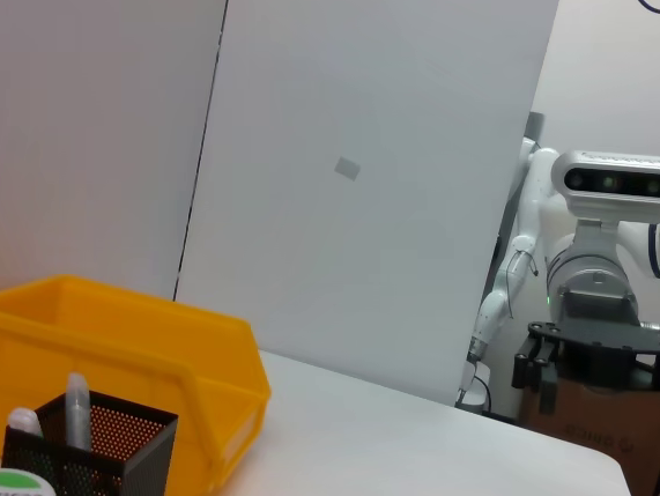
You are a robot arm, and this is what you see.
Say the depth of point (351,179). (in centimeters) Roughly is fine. 89
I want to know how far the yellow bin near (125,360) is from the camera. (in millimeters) 506
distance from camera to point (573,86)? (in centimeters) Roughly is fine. 264
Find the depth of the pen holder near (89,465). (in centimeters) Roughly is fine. 37
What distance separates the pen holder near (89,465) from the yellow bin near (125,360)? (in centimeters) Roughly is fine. 14
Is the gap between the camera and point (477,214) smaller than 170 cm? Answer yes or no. Yes.
